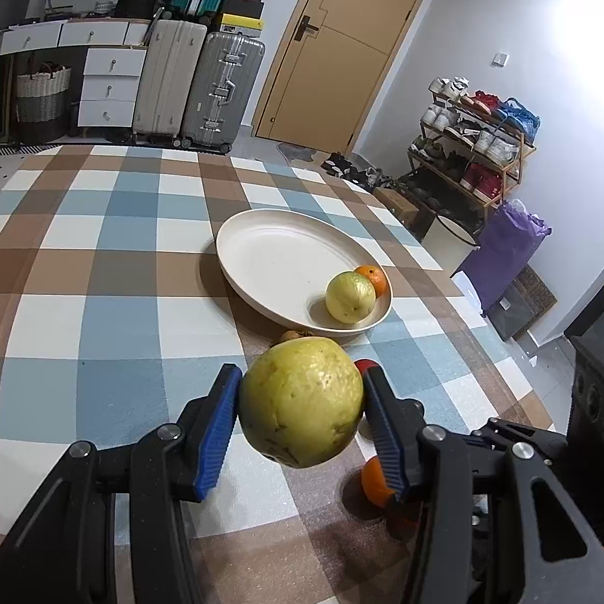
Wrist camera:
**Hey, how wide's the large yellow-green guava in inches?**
~1.8 inches

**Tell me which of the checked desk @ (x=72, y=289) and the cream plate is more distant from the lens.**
the cream plate

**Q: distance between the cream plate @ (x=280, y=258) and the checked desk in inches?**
~10.4 inches

